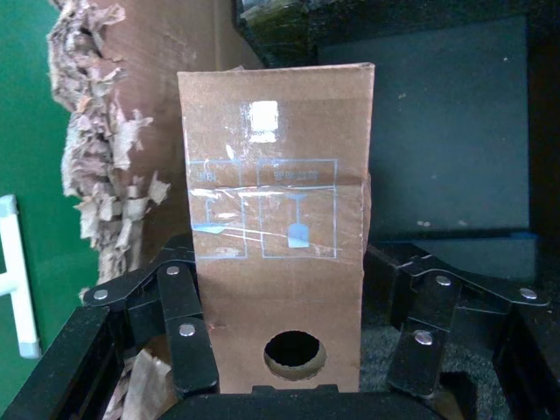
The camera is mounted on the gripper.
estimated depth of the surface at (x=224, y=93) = 4.5 inches.
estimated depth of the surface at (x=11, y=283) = 41.1 inches.
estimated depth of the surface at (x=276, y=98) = 4.5 inches.
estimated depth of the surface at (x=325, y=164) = 4.6 inches.
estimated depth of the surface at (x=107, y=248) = 5.6 inches.
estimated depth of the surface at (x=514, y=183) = 13.3 inches.
